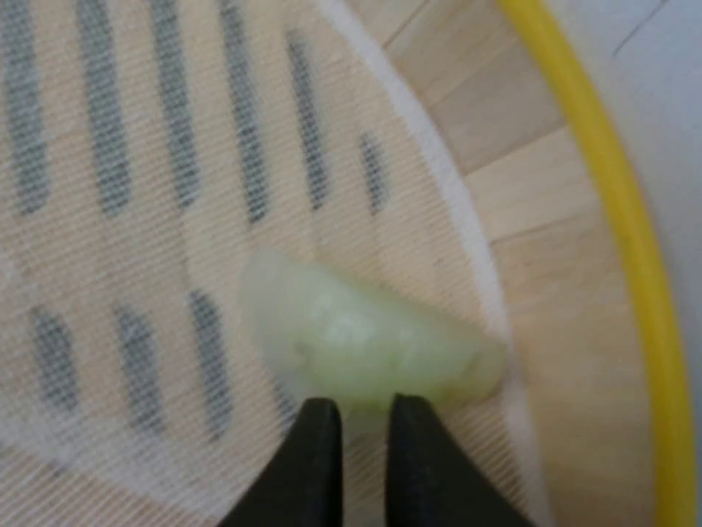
what is distance of the green dumpling located at (x=365, y=336) to the camera
(in inches)

about 4.9 inches

what is distance of the spot at pixel (x=61, y=462) to the camera
(in inches)

about 4.3 inches

How far off is the spot at pixel (x=129, y=365) from whoever took this picture in inches?

about 4.6 inches

Along the viewing direction, how far away is the spot at pixel (x=101, y=146) in inches?

about 4.8 inches

The spot at pixel (x=120, y=150) is how far from the camera in inches?

about 4.9 inches

If I'm looking through this camera, how far away is the spot at pixel (x=621, y=133) in inches?

about 5.2 inches

